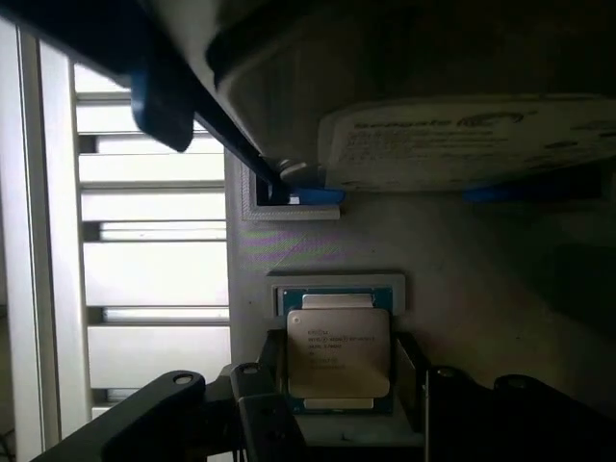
<question>What's the straight distance from the cpu at 339,355 over to the surface at 35,96, in mm? A rough figure will do.</question>
<answer>The surface at 35,96 lies at a distance from the cpu at 339,355 of about 178 millimeters.</answer>
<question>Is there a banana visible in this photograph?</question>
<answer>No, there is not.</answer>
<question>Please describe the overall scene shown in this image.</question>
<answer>Black gripper fingers are positioned on either side of a square computer processor, which sits by a grey holder on a grey surface. A hard drive with a white label and blue parts around it looms overhead in shadow. To the left is a brightly lit, pale slatted surface.</answer>
<question>Could you estimate how far the cpu at 339,355 is from the camera, in mm? A rough figure will do.</question>
<answer>The depth of the cpu at 339,355 is 150 millimeters.</answer>
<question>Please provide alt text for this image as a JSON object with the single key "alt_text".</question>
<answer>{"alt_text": "Black gripper fingers on either side of a computer processor, with a labelled hard drive above and a pale slatted surface to the left."}</answer>
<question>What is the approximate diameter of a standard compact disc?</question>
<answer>A standard compact disc is approximately 12 centimetres in diameter.</answer>
